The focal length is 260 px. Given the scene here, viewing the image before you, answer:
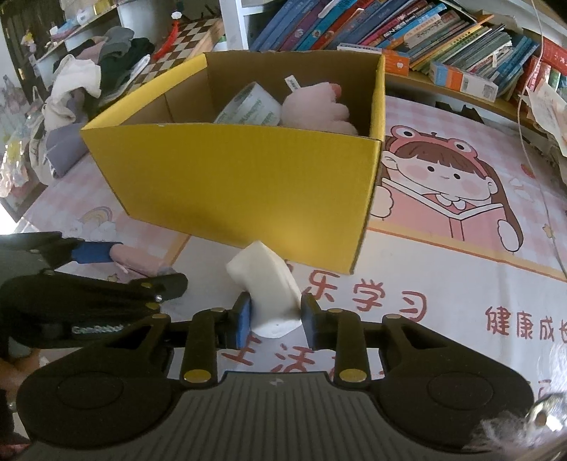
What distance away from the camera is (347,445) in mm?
34

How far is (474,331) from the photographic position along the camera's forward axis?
0.15 m

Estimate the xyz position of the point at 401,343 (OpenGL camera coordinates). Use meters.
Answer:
(0.037, -0.031, -0.066)

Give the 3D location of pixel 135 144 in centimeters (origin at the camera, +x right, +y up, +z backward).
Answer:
(-9.9, 6.5, -16.3)

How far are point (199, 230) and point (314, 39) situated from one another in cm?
50.1

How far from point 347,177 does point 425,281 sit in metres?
0.12

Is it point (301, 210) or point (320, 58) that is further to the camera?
point (320, 58)

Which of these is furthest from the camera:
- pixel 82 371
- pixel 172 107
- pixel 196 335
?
pixel 172 107

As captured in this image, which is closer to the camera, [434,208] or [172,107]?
[434,208]

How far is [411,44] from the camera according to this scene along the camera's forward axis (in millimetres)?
380

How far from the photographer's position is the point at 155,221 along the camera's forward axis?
0.24 meters

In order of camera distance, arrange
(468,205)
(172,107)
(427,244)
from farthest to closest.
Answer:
(172,107) > (468,205) > (427,244)

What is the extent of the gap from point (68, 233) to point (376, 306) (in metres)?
0.35

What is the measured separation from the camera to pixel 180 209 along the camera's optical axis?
208 mm

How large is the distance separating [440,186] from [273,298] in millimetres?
239

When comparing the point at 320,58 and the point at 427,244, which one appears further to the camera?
the point at 320,58

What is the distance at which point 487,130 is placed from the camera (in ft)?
1.10

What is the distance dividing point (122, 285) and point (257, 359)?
0.324 feet

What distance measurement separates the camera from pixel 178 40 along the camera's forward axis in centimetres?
45.8

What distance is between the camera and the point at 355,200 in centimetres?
13.8

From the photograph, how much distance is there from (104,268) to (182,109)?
0.21 meters

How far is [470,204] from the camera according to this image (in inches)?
9.13

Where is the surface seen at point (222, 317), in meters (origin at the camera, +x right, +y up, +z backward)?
(-0.020, -0.032, -0.100)
